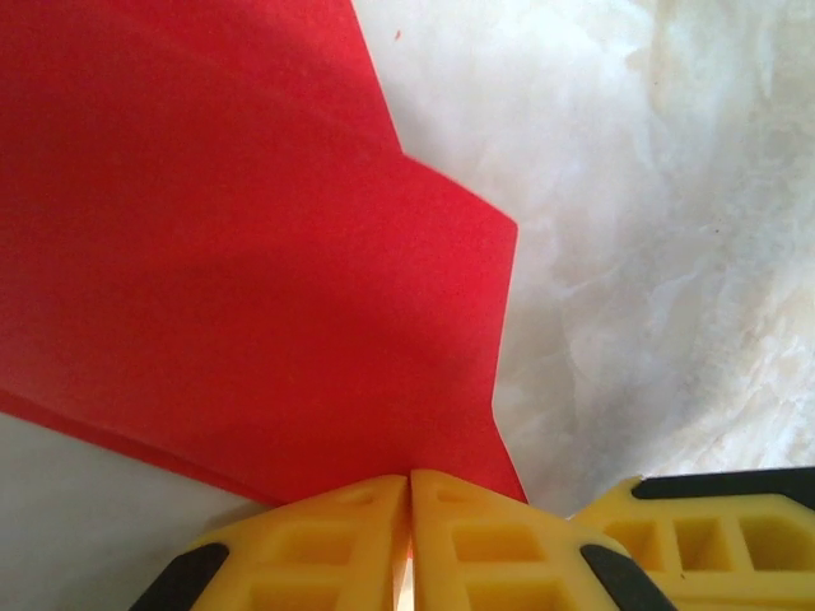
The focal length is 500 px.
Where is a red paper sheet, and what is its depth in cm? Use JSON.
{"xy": [252, 302], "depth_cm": 6.4}
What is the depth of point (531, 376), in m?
0.105
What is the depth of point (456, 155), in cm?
7.8
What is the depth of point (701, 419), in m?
0.163
